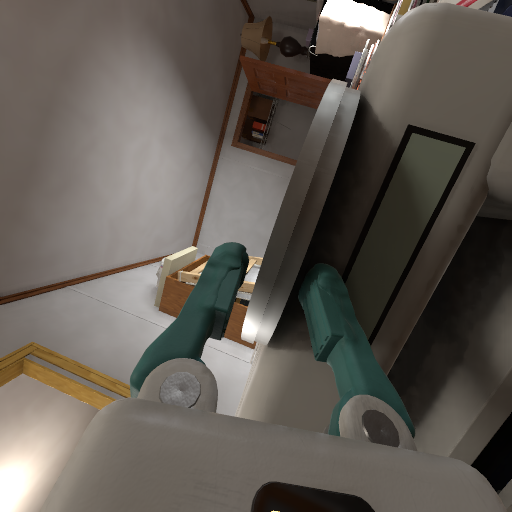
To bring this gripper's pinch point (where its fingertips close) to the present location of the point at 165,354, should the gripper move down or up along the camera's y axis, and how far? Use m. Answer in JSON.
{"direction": "down", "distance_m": 0.018}

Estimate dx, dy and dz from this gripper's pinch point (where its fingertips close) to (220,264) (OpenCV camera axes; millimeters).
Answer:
(-24, -5, -18)

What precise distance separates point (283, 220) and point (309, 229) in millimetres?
11

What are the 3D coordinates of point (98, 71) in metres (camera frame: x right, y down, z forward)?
(-1.043, -1.222, 1.685)

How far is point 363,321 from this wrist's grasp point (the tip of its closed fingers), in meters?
0.06

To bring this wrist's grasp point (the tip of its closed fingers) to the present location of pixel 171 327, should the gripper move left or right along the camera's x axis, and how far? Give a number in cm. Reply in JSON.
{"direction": "left", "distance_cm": 3.4}

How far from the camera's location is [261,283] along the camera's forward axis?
0.11m

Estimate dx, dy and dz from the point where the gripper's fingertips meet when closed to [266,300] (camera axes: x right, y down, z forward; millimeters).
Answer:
(-4, 12, -6)

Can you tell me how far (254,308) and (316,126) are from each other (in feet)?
0.28

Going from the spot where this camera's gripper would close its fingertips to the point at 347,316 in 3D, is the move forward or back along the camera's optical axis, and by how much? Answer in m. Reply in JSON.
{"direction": "back", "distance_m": 0.023}

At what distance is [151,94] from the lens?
2.12 metres

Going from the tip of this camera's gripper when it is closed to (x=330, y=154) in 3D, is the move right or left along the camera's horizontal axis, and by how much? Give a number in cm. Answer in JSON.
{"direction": "right", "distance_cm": 2.2}

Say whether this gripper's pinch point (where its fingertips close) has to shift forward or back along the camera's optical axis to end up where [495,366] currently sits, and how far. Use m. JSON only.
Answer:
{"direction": "forward", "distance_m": 0.022}

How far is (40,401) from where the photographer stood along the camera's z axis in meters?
2.26

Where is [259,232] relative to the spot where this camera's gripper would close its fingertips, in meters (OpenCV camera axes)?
(0.039, -0.328, 3.332)

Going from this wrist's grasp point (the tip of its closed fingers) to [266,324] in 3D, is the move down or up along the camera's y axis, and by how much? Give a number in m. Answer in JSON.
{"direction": "down", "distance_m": 0.026}

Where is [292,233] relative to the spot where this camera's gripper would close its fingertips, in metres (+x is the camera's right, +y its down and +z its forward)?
(0.006, -0.018, -0.018)

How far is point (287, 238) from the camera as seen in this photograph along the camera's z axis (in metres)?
0.10

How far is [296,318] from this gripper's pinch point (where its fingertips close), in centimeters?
4.6
